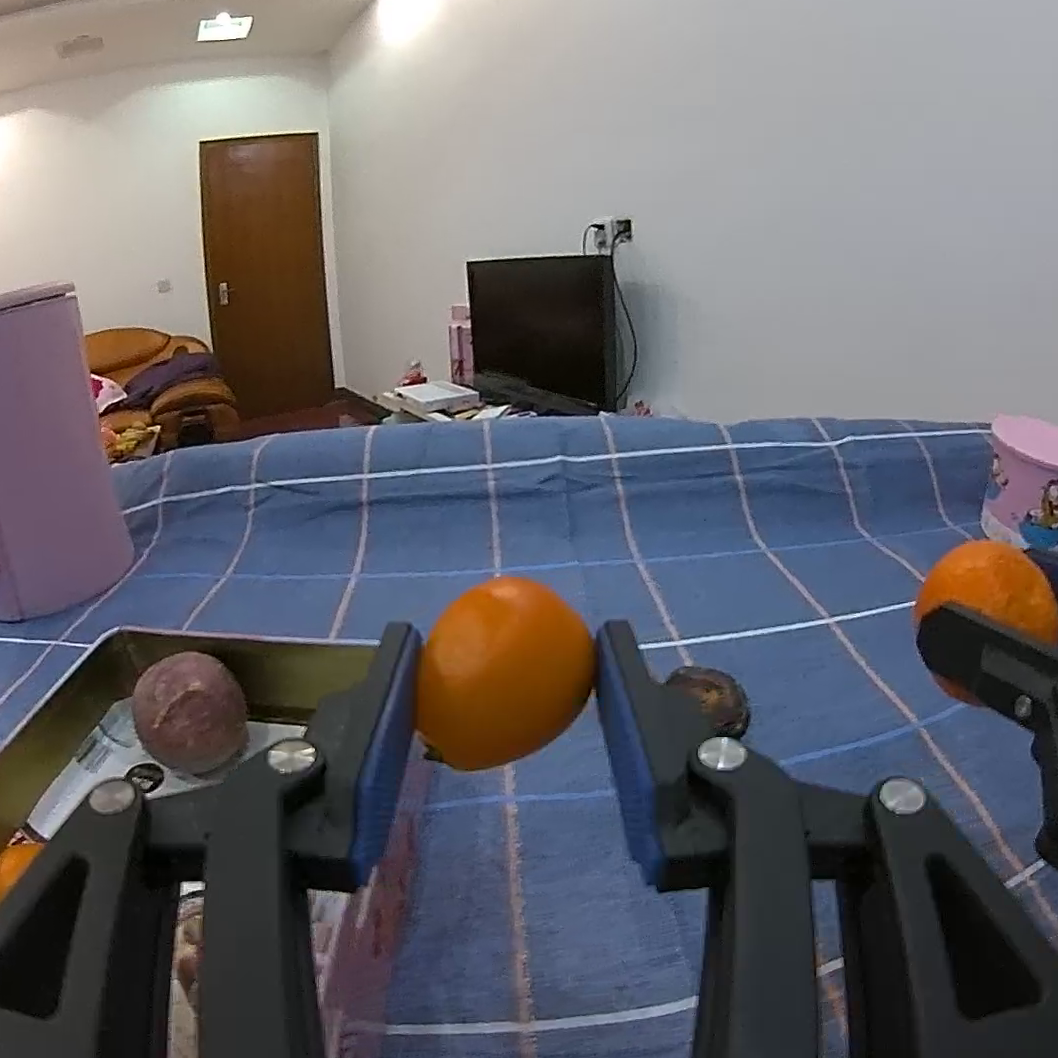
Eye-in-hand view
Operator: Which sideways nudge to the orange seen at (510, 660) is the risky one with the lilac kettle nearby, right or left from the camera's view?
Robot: left
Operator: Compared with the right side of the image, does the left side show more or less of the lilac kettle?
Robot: more
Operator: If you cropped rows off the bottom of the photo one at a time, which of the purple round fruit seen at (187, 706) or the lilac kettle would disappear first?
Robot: the purple round fruit
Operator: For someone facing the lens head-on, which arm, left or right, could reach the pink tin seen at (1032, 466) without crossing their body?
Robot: left
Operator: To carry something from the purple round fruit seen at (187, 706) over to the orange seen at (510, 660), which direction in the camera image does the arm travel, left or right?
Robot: right
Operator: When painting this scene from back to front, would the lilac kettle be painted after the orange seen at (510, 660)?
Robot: no
